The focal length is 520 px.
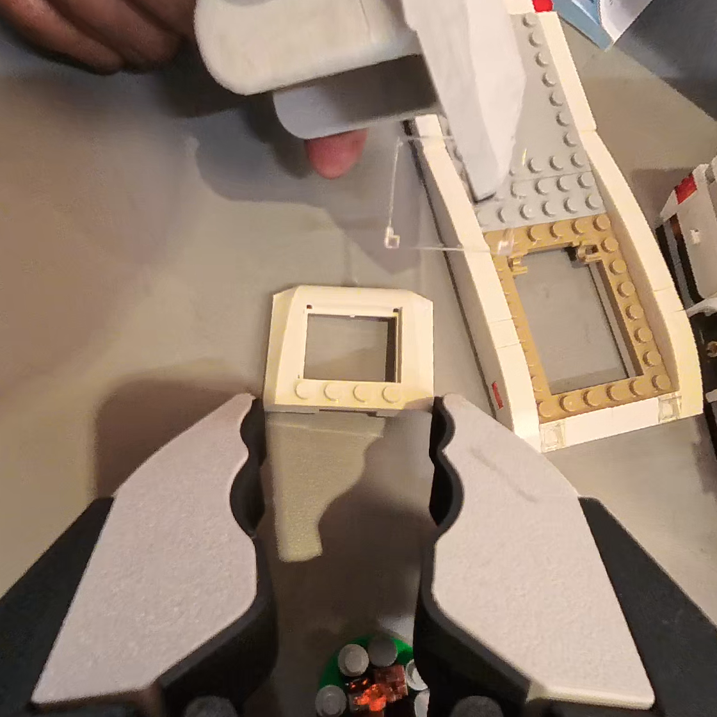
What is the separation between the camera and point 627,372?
17.2 centimetres

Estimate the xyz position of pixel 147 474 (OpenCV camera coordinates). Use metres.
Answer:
(-0.040, 0.023, 0.095)

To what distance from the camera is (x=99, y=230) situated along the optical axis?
6.39 inches

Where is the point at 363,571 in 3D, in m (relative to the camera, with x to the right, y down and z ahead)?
(0.001, 0.062, 0.138)

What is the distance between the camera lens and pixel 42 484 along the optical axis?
0.439 feet

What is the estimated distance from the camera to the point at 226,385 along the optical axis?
0.151 metres

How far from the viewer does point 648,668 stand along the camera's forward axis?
2.35 inches

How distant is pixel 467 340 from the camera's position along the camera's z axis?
0.552 feet

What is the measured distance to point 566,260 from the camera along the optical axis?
183 millimetres

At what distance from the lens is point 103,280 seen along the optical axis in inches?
6.18

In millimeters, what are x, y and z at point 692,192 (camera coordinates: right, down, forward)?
(107, -50, 178)

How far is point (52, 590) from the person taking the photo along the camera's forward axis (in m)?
0.070
